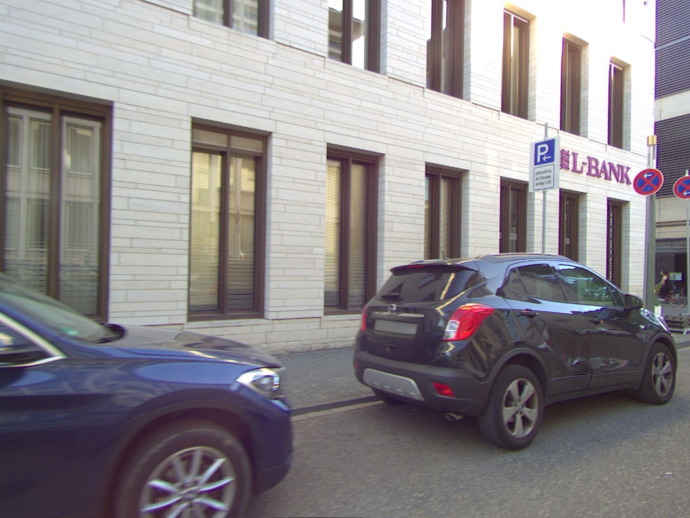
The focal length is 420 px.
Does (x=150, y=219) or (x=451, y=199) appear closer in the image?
(x=150, y=219)

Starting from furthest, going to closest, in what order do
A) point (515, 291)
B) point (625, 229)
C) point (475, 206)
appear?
point (625, 229) > point (475, 206) > point (515, 291)

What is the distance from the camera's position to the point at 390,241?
334 inches

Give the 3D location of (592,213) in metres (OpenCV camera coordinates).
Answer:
(7.11, -1.27, 12.67)

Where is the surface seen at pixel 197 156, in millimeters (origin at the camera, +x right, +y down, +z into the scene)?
(-2410, -1601, 6799)

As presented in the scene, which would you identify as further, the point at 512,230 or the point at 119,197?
the point at 512,230

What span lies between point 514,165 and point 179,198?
26.7 ft

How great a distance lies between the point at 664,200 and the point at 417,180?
22484 millimetres

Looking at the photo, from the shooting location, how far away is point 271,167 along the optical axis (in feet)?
23.1

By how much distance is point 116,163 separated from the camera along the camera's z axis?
5743 mm

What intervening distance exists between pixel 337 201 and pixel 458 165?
306 centimetres

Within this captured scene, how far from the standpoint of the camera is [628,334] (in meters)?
4.88

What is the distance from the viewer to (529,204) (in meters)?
11.1

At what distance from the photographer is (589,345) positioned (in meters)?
4.37

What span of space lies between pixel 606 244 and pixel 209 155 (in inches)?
489

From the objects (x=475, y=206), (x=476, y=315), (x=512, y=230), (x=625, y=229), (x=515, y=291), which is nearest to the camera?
(x=476, y=315)

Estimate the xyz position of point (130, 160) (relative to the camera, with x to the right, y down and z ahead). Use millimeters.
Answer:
(-3038, -1336, 5840)

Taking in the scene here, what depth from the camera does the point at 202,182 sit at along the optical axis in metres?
6.83

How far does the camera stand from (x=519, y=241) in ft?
36.9

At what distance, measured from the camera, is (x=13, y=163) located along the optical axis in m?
5.55

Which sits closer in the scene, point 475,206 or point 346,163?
point 346,163

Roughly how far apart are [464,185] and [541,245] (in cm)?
306

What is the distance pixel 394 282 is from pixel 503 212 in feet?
24.8
